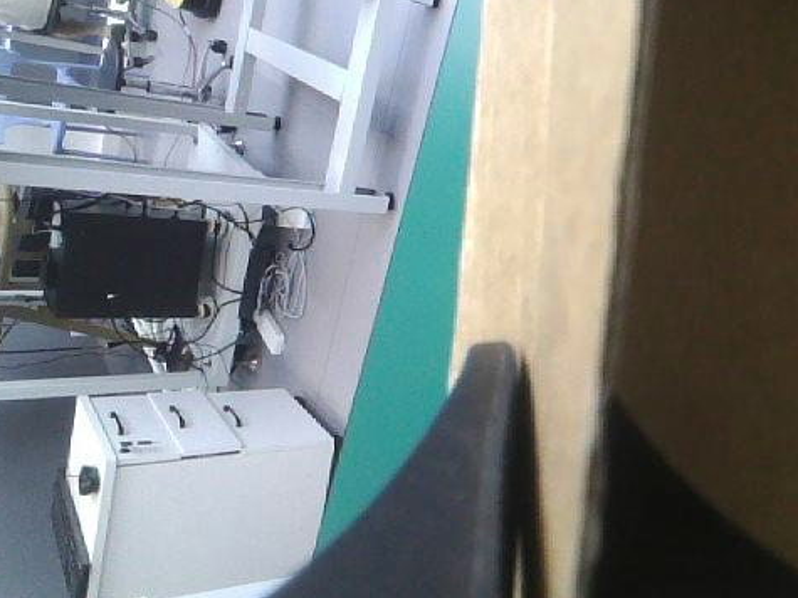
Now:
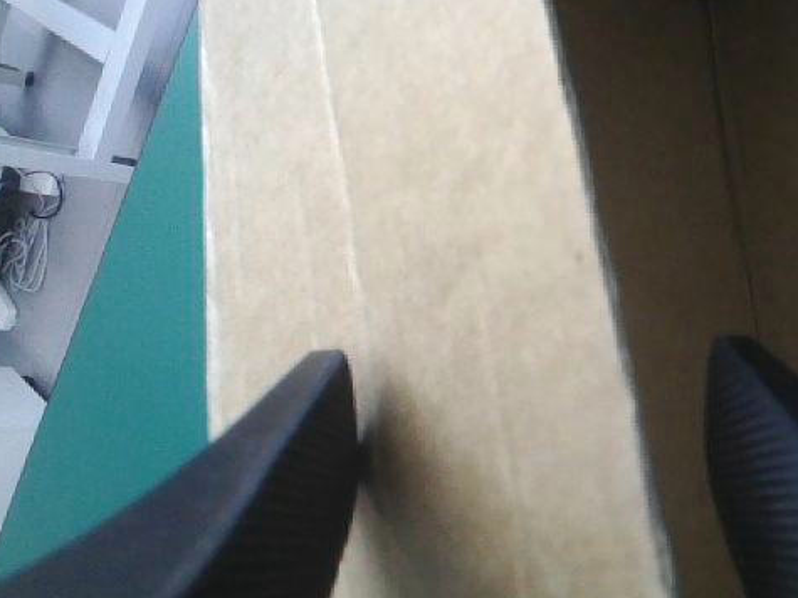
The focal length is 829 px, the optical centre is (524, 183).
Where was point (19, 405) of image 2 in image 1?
[296, 423]
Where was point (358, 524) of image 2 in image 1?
on the gripper
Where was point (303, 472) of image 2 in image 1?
on the gripper
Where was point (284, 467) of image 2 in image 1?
on the gripper
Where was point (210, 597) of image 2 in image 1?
on the gripper
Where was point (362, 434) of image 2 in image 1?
on the gripper
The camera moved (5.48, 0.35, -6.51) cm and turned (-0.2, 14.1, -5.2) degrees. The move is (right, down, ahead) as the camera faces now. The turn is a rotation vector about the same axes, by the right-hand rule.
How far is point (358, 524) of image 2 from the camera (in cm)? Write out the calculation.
Same point in image 1: it moves with the camera, so can't triangulate
Depth by eye: about 11.9 cm
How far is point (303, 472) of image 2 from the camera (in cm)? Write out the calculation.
Same point in image 1: it moves with the camera, so can't triangulate
Depth by eye: about 9.4 cm
